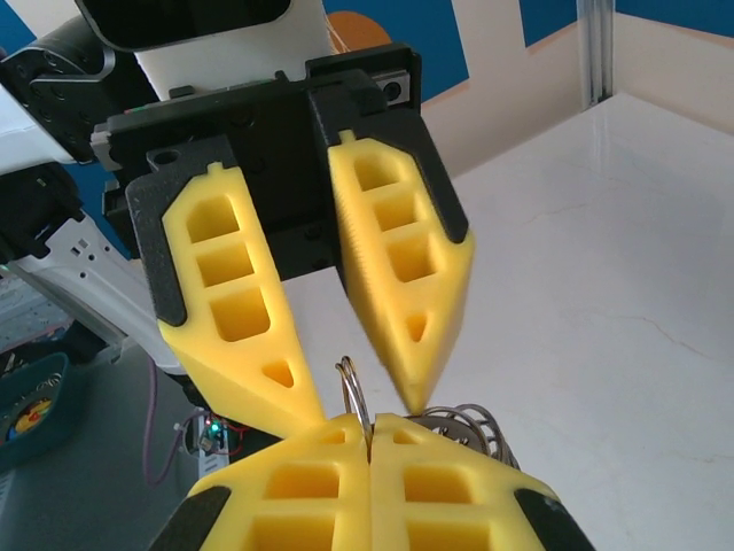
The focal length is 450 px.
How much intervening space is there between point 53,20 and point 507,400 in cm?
71.9

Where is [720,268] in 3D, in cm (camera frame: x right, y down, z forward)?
(40.5, -0.8, 50.7)

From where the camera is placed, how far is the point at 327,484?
0.073 m

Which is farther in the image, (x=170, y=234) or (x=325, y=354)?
(x=325, y=354)

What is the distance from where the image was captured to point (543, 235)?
2.092 ft

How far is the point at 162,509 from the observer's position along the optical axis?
1.864ft

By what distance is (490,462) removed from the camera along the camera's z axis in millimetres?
72

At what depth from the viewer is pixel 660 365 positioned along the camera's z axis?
18.17 inches

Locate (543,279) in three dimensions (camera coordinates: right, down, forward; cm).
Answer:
(23.3, 0.5, 58.8)

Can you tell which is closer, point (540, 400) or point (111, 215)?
point (111, 215)

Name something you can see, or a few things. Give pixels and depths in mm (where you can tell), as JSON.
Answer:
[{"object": "table", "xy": [596, 287], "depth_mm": 550}, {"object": "keyring", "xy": [353, 385]}]

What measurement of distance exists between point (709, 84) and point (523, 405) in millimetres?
541

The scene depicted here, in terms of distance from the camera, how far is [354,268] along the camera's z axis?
4.52 inches

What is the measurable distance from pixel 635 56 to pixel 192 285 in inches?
34.69

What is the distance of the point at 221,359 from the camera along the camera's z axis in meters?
0.090

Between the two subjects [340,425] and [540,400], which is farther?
[540,400]

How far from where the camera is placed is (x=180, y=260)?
0.097 meters

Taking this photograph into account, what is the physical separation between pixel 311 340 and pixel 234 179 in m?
0.576
